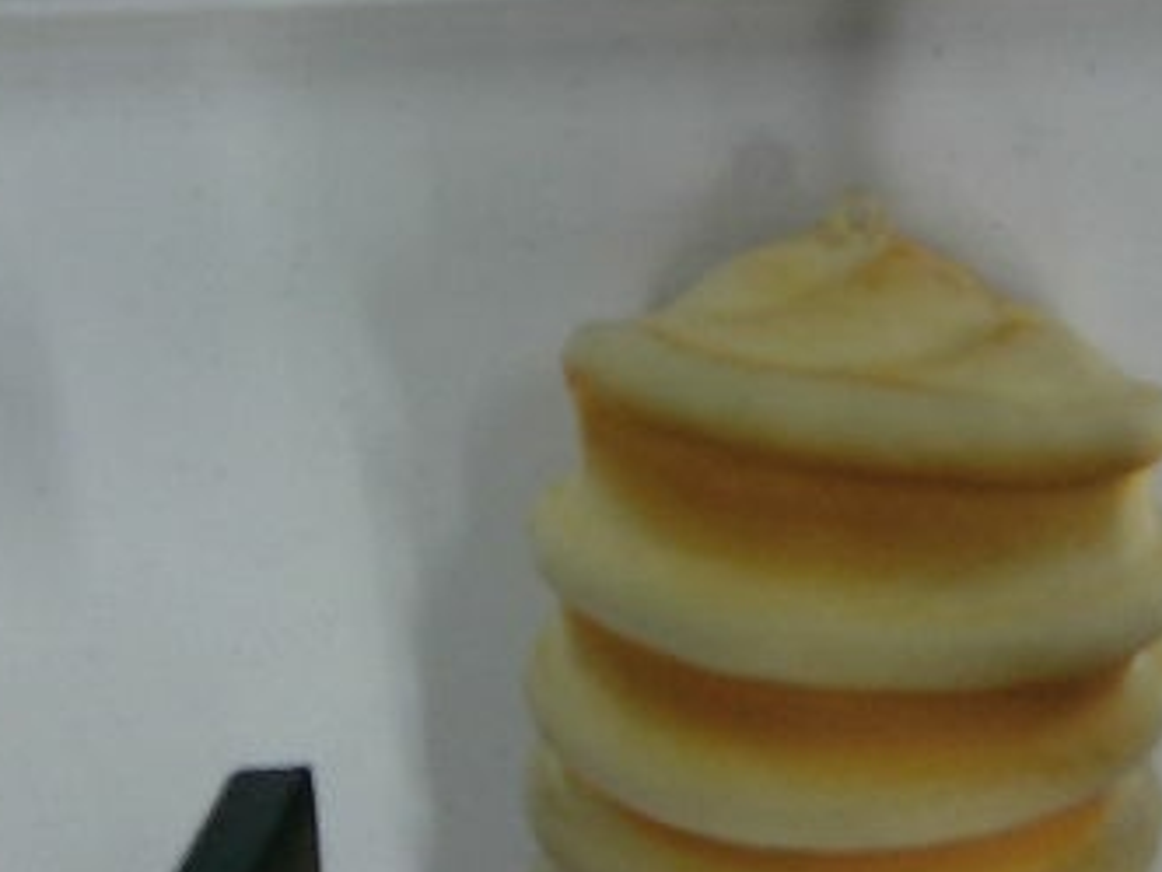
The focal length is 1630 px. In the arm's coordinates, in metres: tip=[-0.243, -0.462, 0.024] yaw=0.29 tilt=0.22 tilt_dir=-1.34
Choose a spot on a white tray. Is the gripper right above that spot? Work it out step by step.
White tray: pixel (82, 418)
Where the gripper would land: (802, 792)
Offset right in the image ≈ -0.078 m
Offset up in the image ≈ 0.029 m
Image right, in the arm's axes = (cos(yaw), sin(yaw)) = (cos(0.29), sin(0.29)) = (0.958, 0.286)
Image up, in the arm's axes = (-sin(yaw), cos(yaw)) = (-0.286, 0.958)
Move = offset right × image right + offset up × image up = -0.078 × (0.958, 0.286) + 0.029 × (-0.286, 0.958) = (-0.083, 0.005) m
New position = tip + move = (-0.243, -0.462) + (-0.083, 0.005) = (-0.326, -0.457) m
Distance to move = √((-0.083)² + 0.005²) = 0.083 m
Lined up (within 0.02 m)? 0.083 ≥ 0.02, so no
